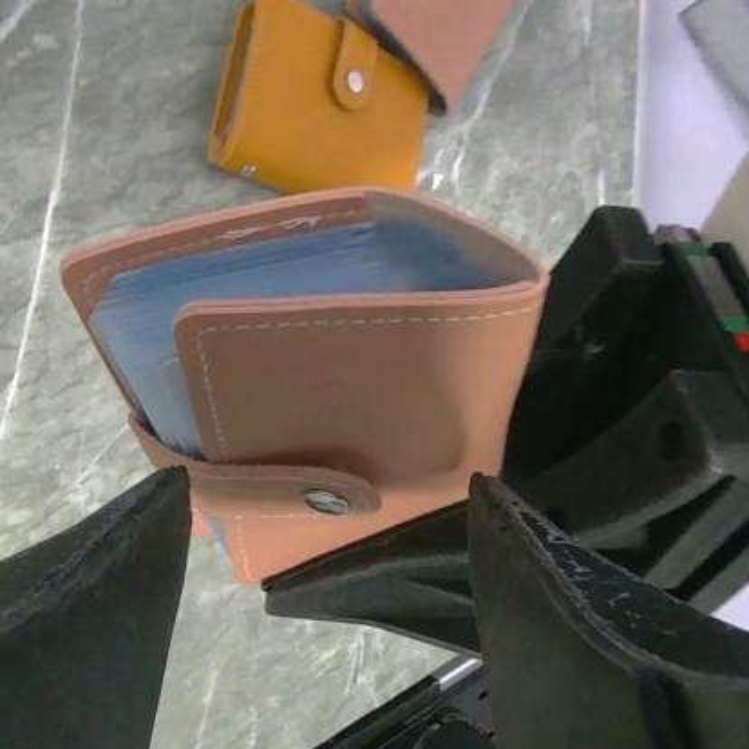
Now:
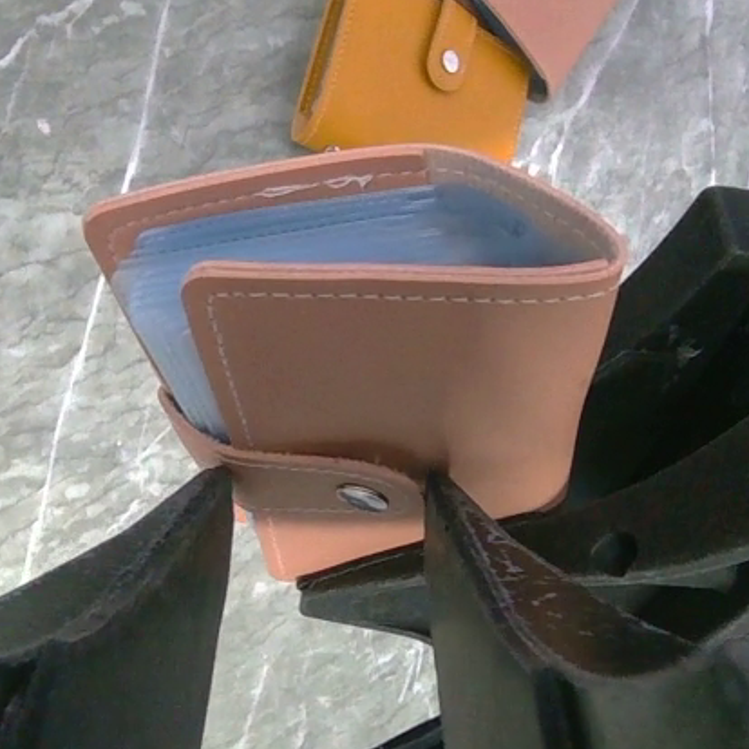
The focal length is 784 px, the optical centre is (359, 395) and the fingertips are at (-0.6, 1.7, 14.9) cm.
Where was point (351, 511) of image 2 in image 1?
[314, 514]
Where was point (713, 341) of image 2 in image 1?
[613, 337]
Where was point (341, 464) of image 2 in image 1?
[306, 471]
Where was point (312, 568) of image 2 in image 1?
[276, 570]
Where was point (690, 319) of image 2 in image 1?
[592, 320]
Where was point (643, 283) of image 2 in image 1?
[554, 293]
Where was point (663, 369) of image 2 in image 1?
[573, 364]
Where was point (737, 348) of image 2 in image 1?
[632, 341]
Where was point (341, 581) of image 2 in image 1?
[303, 578]
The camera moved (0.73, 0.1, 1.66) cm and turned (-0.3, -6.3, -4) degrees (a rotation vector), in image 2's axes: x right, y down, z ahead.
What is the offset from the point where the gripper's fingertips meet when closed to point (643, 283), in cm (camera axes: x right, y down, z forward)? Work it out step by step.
Match in image 1: (554, 293)
Lens distortion: small, but there's too little parallax to triangulate reliably
Depth by eye: about 15.9 cm
Right of the camera = (x - centre x) * depth / focal length = (643 - 359) * 15.9 / 784 = 5.8 cm
Down from the camera = (y - centre y) * depth / focal length = (283 - 395) * 15.9 / 784 = -2.3 cm
From the fingertips = (right, down, depth) - fingertips = (5.8, -2.3, 15.9) - (-0.6, 1.7, 14.9) = (6.4, -4.0, 1.0) cm
Is that point where the fingertips would close? no
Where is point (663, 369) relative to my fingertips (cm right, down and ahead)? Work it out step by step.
Match in image 1: (573, 364)
Lens distortion: small
Without the rotation = (573, 364) rotated by (0.3, 6.3, 4) degrees = (671, 377)
Disparity in x = 671 - 663 = 8 px, too small to triangulate
Depth by eye: about 16.1 cm
Right of the camera = (x - centre x) * depth / focal length = (663 - 359) * 16.1 / 784 = 6.2 cm
Down from the camera = (y - centre y) * depth / focal length = (369 - 395) * 16.1 / 784 = -0.5 cm
From the fingertips = (right, down, depth) - fingertips = (6.2, -0.5, 16.1) - (-0.6, 1.7, 14.9) = (6.8, -2.2, 1.2) cm
Is that point where the fingertips would close? no
